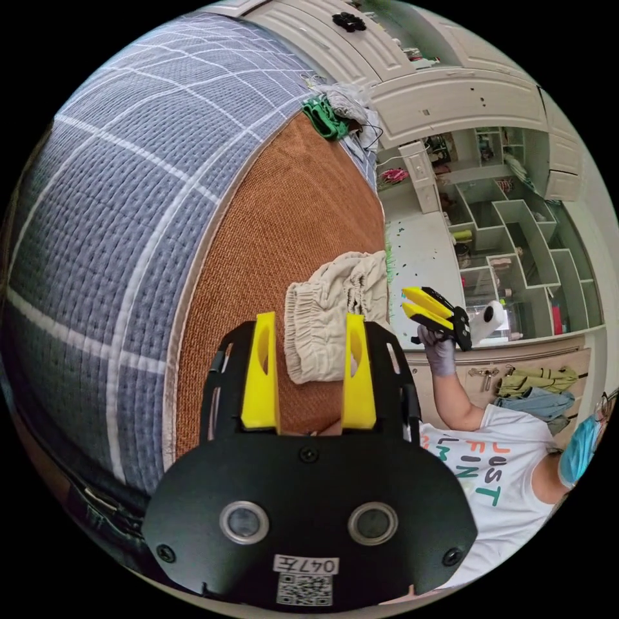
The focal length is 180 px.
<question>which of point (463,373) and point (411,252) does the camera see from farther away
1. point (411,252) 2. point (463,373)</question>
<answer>1</answer>
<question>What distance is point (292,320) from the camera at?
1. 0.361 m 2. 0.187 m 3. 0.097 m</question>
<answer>1</answer>
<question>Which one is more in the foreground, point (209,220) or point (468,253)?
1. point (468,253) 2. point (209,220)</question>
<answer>2</answer>
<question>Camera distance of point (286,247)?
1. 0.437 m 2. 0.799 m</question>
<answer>1</answer>
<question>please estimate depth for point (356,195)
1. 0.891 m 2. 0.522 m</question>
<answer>1</answer>
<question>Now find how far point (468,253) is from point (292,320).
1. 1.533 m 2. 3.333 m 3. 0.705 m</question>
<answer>2</answer>
